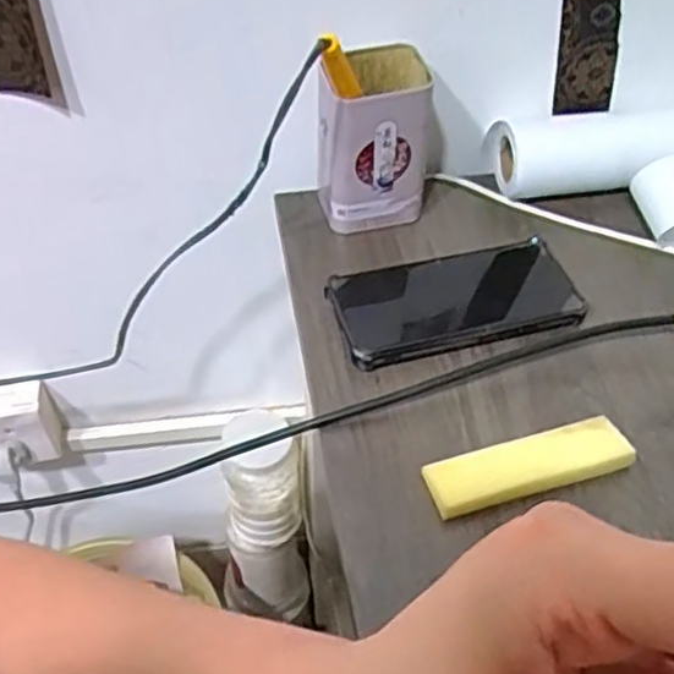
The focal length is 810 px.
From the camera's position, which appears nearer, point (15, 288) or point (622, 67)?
point (622, 67)

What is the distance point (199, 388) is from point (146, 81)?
1.133ft

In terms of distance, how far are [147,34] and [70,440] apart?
472mm

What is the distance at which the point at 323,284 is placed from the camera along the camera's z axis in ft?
1.844

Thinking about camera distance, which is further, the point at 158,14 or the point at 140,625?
the point at 158,14

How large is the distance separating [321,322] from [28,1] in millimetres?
268

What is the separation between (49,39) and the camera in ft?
1.750

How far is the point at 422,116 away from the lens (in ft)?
1.830

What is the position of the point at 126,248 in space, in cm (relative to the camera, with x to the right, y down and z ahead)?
(-18.4, -7.7, 71.1)

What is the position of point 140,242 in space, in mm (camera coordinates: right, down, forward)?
(-172, -82, 709)

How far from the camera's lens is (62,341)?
76.3cm

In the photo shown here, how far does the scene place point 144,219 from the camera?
69.4 cm

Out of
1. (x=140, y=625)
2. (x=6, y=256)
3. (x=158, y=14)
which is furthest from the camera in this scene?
(x=6, y=256)

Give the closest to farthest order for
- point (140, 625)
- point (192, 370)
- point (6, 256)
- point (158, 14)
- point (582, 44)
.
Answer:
1. point (140, 625)
2. point (158, 14)
3. point (582, 44)
4. point (6, 256)
5. point (192, 370)

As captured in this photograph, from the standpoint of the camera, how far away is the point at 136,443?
2.887ft

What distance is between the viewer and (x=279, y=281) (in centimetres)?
74.5

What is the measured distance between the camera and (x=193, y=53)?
0.592 m

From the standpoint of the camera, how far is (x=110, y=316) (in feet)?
2.470

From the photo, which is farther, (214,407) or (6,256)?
(214,407)

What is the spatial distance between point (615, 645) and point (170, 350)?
26.84 inches

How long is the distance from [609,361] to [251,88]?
1.151ft

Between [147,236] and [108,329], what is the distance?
0.111 meters

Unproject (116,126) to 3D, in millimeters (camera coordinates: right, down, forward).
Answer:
(-168, -160, 623)
